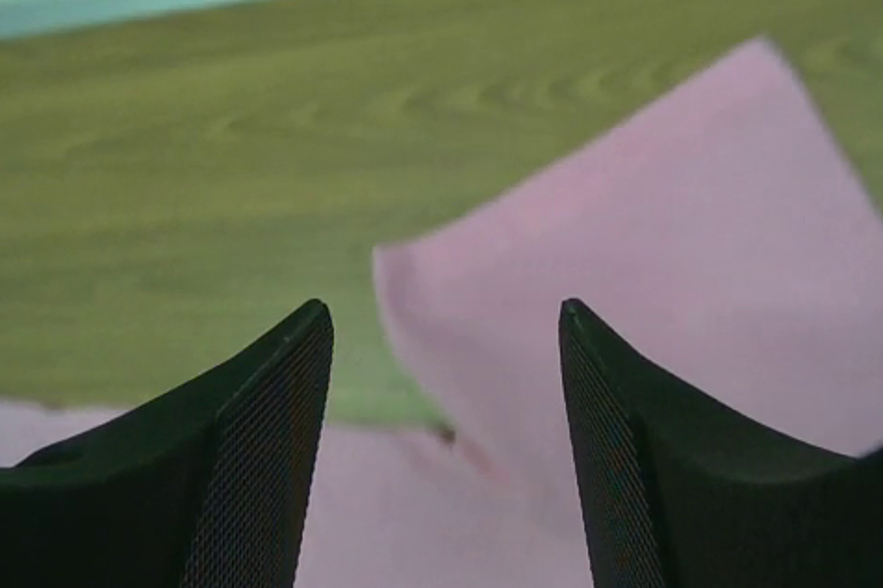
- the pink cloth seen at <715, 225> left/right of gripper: Right
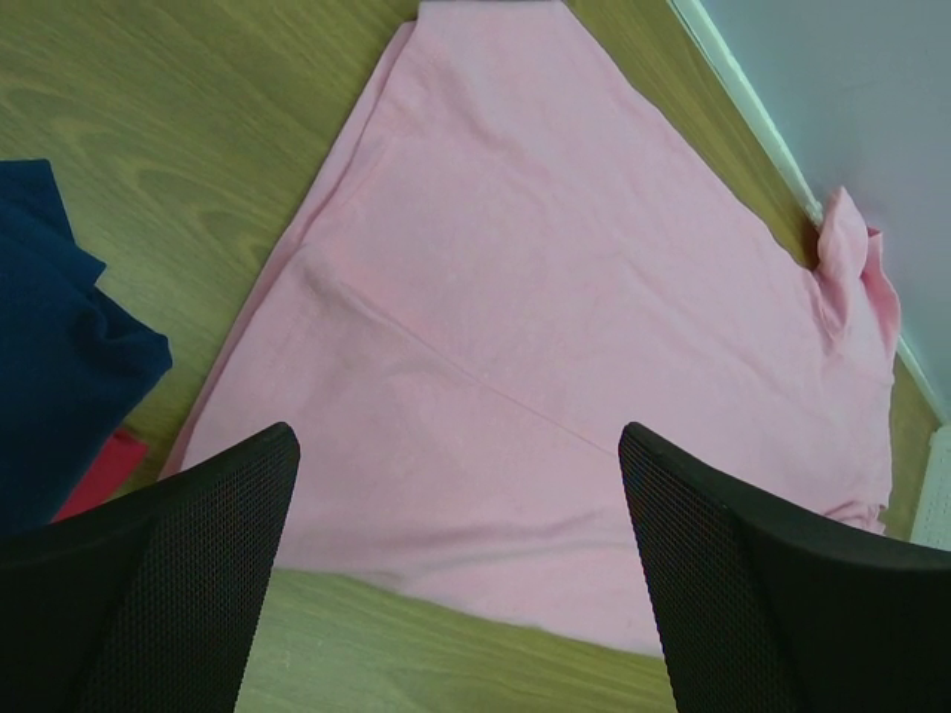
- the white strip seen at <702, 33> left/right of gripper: Right
